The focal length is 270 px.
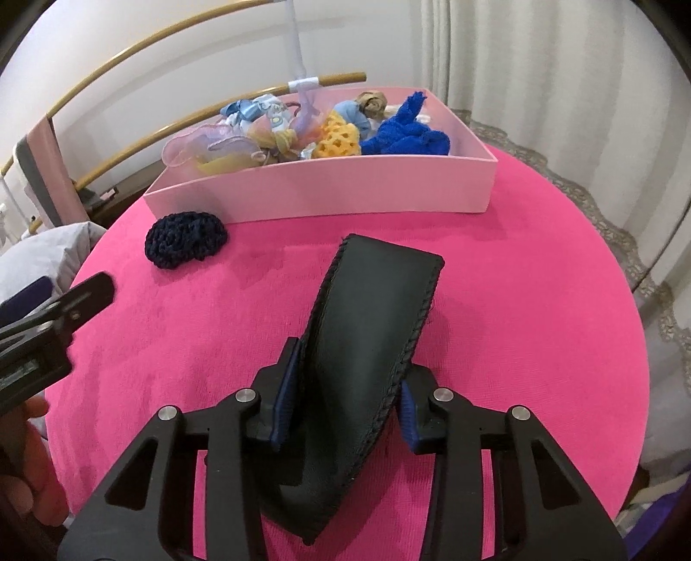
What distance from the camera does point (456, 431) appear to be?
5.7 cm

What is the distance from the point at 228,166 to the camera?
16.6cm

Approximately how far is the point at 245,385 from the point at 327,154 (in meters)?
0.178

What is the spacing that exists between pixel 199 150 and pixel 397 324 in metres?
0.181

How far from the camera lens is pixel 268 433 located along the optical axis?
0.202 ft

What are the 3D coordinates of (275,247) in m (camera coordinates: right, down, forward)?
(-0.046, -0.021, 0.182)

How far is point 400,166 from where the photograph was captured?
0.536 feet

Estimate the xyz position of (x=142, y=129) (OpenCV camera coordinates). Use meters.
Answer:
(-1.087, -0.802, 0.986)

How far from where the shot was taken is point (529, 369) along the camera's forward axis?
0.111 metres

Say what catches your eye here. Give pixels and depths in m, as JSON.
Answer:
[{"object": "black pouch", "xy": [372, 345], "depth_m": 0.089}, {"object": "pink table", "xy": [540, 302], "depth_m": 0.134}, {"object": "navy knit", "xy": [187, 235], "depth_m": 0.172}]

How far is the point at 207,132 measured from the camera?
15.9 centimetres

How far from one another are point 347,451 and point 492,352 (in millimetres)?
91

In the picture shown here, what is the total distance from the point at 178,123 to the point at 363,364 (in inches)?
50.11

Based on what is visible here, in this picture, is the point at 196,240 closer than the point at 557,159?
Yes

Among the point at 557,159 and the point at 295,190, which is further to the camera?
the point at 557,159

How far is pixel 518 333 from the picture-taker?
0.124 meters

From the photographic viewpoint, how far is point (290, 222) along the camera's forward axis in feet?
0.651

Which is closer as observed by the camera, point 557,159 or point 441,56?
point 557,159
